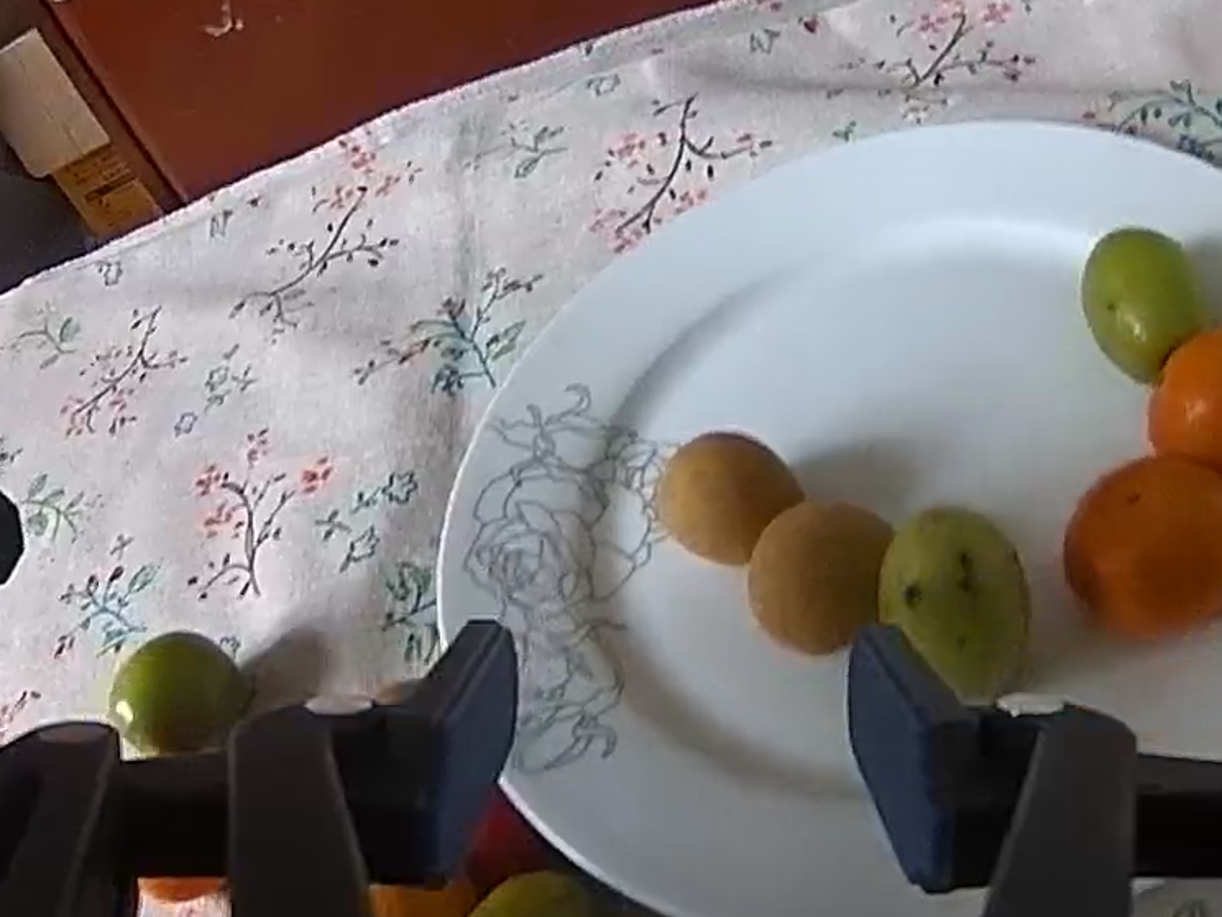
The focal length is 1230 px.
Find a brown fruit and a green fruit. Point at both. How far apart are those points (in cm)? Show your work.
Brown fruit: pixel (815, 576), depth ≈ 21.9 cm
Green fruit: pixel (951, 567), depth ≈ 19.7 cm
Gap in the image plane ≈ 2.1 cm
Depth gap = 21.9 − 19.7 = 2.2 cm
Distance = √(gap in the image plane² + depth gap²) = √(2.1² + 2.2²) = 3.0 cm
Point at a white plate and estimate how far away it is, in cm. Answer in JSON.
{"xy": [877, 308], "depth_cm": 29.0}
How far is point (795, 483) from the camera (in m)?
0.244
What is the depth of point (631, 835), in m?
0.208
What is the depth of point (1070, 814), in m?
0.077
